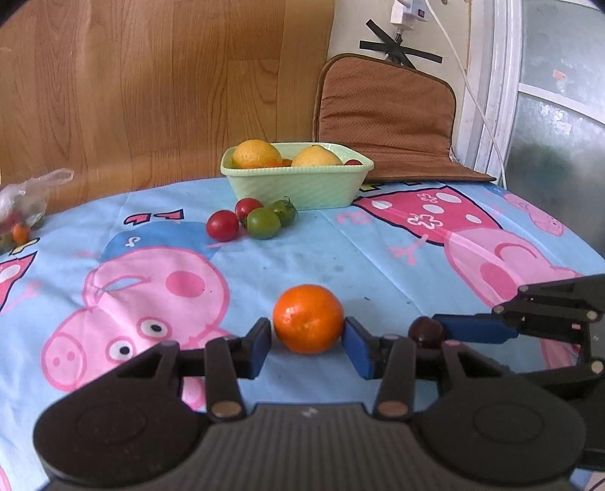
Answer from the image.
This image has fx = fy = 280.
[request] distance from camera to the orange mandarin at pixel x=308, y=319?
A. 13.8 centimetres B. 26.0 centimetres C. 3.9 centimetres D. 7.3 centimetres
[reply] A
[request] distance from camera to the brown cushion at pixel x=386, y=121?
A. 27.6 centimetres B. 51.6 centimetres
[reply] B
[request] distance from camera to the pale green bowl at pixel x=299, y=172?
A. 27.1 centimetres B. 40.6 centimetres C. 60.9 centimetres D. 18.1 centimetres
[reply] A
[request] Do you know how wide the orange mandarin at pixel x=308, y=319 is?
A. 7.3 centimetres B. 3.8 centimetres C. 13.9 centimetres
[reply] B
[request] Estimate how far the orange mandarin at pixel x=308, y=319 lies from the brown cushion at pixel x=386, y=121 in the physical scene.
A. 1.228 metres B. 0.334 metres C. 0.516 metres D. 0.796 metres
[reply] C
